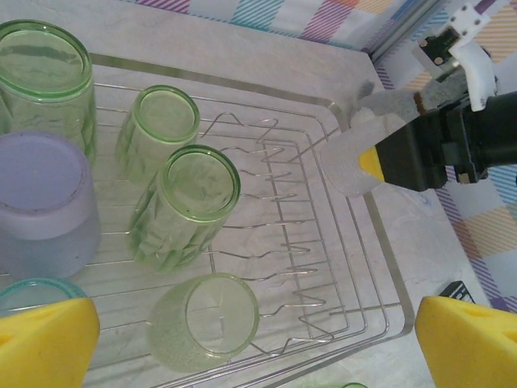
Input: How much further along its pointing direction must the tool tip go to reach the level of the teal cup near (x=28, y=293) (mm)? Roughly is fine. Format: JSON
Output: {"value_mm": 76}
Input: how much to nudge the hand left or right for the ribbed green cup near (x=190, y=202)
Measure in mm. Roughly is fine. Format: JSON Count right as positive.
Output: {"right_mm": -45}
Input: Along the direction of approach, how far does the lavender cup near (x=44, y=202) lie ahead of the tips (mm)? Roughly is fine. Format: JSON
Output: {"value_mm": 96}
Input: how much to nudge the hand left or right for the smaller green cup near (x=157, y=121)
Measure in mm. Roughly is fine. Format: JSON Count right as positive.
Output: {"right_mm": -87}
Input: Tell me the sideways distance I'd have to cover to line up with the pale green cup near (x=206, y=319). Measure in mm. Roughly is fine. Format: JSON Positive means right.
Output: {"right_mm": -33}
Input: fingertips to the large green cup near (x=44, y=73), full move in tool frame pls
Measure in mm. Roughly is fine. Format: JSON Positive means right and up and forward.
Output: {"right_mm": -136, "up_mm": 54, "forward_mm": 151}
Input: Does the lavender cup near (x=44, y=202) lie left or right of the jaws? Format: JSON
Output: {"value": "left"}
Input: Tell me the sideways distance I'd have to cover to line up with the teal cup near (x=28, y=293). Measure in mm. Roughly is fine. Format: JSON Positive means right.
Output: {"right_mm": -136}
